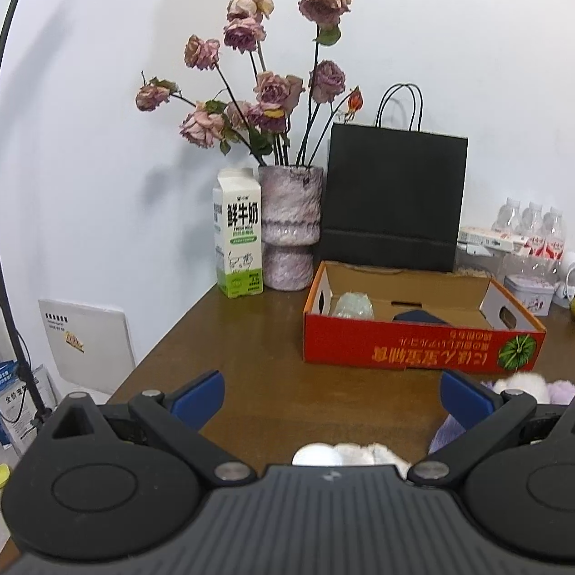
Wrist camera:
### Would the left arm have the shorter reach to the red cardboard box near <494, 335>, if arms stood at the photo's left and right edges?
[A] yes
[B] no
B

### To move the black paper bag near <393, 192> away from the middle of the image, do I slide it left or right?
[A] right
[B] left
A

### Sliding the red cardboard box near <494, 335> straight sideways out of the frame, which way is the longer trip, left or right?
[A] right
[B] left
B

